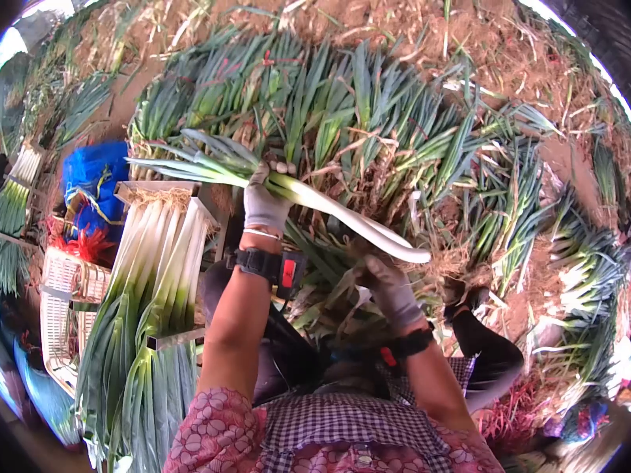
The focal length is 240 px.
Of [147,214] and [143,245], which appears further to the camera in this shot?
[147,214]

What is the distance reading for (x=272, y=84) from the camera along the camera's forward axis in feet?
2.572

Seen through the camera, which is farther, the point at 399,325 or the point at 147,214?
the point at 147,214

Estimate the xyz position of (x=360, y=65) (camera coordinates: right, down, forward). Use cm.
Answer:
(17.8, -69.1, 78.8)

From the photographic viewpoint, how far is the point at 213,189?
31.18 inches

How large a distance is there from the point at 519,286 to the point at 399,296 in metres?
0.835

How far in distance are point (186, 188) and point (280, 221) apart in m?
0.339

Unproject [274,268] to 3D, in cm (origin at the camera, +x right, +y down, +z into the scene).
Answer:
(-5.8, 4.5, 33.5)

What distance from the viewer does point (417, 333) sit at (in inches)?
13.45

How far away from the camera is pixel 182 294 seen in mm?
495

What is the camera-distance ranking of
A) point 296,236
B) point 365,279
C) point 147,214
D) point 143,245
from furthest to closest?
point 296,236
point 147,214
point 143,245
point 365,279

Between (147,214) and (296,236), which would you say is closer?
(147,214)

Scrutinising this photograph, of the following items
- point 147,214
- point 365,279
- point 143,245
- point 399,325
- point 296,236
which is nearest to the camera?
point 399,325

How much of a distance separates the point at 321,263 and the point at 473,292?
549mm

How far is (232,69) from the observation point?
791 mm

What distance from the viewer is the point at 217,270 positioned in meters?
0.378

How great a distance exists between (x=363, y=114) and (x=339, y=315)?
664mm

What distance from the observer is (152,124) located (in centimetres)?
70.9

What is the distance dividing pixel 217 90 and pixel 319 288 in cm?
84.4

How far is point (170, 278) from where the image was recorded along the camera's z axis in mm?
452

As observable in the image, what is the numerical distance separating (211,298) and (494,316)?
957 millimetres

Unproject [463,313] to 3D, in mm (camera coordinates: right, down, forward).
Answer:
(478, 256, 648)

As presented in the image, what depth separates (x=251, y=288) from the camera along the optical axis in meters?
0.310
